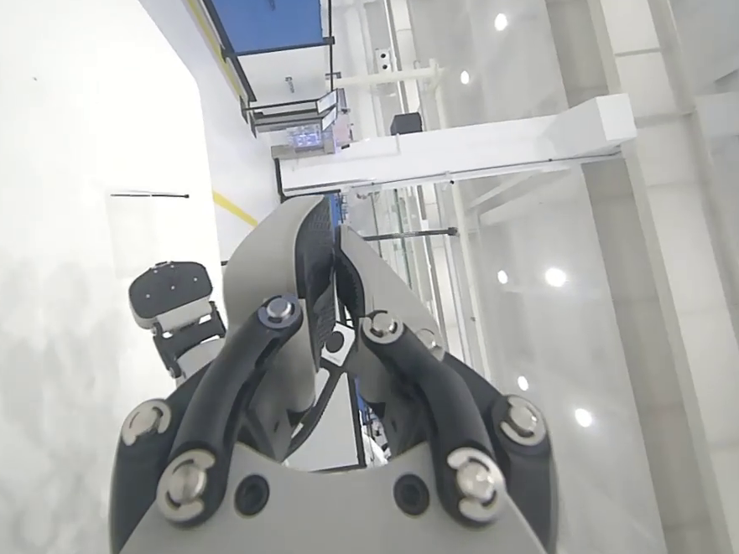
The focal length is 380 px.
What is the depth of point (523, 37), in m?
3.335
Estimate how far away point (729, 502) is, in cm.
208.9
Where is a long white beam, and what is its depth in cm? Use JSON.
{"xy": [593, 128], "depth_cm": 251.6}
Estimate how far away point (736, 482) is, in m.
2.106
